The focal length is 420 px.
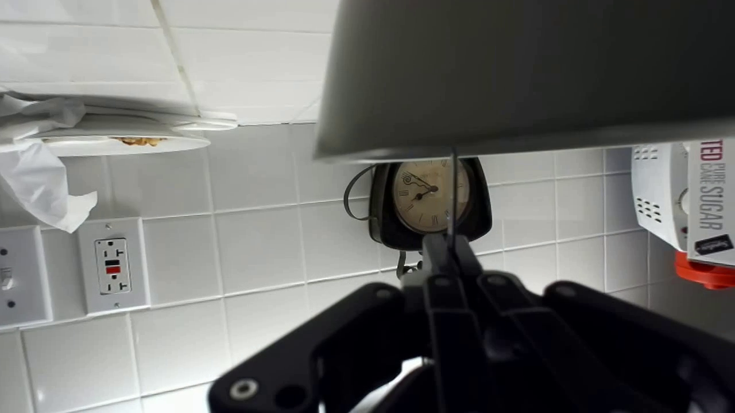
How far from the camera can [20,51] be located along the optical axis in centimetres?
21.4

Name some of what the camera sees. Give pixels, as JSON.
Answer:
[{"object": "spoon", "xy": [453, 201]}]

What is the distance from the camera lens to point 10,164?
1.046 ft

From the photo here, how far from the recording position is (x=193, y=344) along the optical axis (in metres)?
0.550

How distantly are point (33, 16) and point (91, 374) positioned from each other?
1.604 ft

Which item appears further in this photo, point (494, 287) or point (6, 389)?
point (6, 389)

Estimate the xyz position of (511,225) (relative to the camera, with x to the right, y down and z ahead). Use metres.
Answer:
(0.231, 0.026, 0.691)

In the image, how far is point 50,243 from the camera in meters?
0.494

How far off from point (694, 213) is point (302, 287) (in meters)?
0.449

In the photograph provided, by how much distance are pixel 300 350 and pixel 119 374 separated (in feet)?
1.803

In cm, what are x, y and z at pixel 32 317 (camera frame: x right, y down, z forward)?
(-39.0, 12.5, 48.7)

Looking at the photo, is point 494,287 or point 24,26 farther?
point 24,26

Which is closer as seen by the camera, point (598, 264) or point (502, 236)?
point (502, 236)

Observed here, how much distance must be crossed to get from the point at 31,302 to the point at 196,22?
470 mm

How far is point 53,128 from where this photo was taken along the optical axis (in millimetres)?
321

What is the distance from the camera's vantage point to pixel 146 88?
309 mm

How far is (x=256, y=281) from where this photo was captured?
0.570 m

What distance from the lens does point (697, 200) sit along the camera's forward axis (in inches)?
13.41
